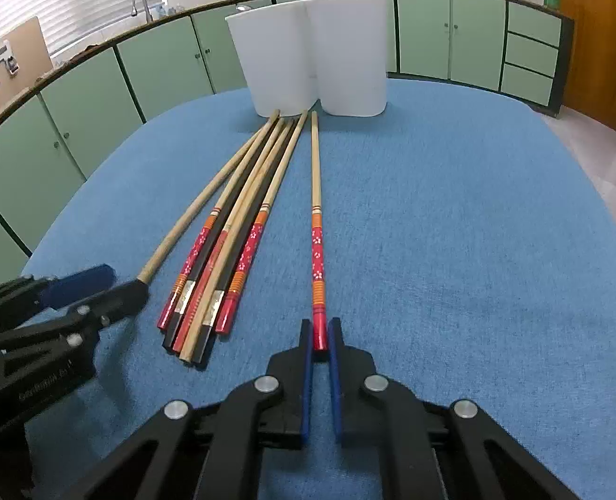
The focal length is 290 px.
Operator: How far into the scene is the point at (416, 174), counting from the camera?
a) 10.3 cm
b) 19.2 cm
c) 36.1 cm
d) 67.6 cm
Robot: b
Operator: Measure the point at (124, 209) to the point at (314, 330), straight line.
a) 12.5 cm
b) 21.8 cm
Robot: b
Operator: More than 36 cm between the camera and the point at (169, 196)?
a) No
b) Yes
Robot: a
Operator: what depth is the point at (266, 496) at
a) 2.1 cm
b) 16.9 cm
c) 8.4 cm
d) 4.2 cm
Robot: c
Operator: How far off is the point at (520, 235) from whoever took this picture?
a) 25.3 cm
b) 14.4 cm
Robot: b
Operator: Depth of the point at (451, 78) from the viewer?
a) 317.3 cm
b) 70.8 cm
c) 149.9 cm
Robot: c
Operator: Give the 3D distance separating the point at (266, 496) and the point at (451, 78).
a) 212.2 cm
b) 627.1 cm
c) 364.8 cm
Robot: a
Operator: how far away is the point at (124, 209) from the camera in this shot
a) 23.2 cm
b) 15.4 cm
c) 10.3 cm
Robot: a
